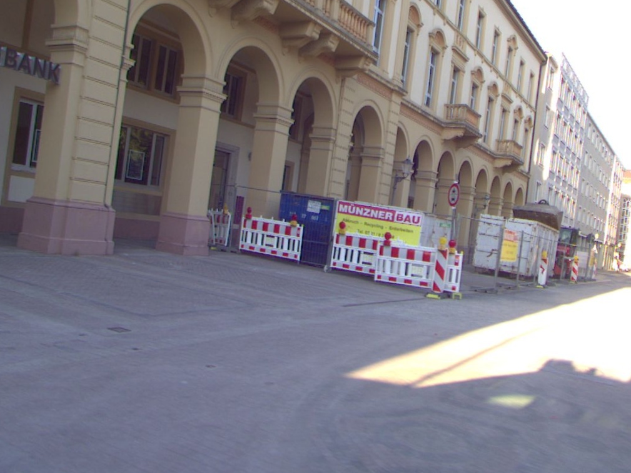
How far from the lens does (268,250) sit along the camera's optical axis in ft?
59.2

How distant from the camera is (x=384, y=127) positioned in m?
24.8

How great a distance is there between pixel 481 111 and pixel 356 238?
23.4m

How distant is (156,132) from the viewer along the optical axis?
804 inches

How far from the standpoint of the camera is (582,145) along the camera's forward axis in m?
62.7

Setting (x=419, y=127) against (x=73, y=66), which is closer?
(x=73, y=66)

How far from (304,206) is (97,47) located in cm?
689

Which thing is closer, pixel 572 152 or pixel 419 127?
pixel 419 127

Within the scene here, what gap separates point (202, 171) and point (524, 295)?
9.68m

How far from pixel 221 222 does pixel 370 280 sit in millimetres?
5983

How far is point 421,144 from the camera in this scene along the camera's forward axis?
30858 millimetres

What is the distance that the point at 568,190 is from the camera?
58.5m

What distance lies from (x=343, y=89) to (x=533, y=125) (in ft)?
101

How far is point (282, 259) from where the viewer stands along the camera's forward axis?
18.0 m

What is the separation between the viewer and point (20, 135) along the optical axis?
20.2m

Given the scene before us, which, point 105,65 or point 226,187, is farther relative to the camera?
point 226,187

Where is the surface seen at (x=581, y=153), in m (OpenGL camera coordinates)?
(27.59, 8.29, -62.73)

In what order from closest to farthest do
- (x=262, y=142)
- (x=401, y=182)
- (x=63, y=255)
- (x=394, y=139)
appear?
(x=63, y=255) → (x=262, y=142) → (x=394, y=139) → (x=401, y=182)

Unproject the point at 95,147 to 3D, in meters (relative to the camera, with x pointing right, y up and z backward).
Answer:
(-4.69, 1.85, -13.36)

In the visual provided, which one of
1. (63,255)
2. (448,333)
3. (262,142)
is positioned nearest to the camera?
(448,333)

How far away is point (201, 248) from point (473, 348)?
10.0 m

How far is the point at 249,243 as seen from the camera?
60.3 ft

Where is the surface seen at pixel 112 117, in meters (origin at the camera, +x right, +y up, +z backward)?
(-4.41, 2.49, -13.60)
